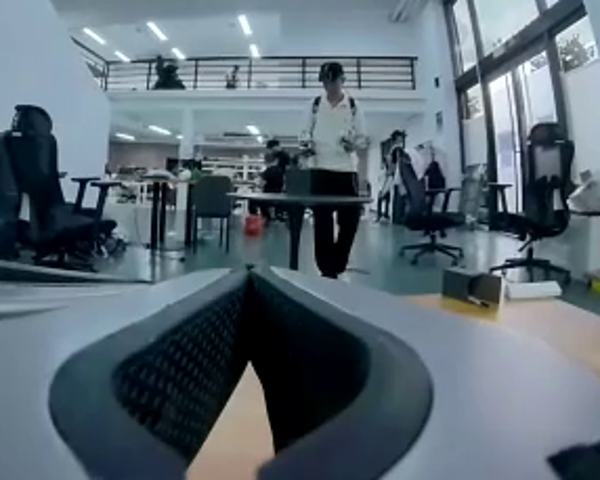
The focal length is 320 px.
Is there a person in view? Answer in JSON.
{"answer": true}
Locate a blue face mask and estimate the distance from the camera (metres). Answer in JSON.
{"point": null, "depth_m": null}
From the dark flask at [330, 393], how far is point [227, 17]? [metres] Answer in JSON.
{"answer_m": null}
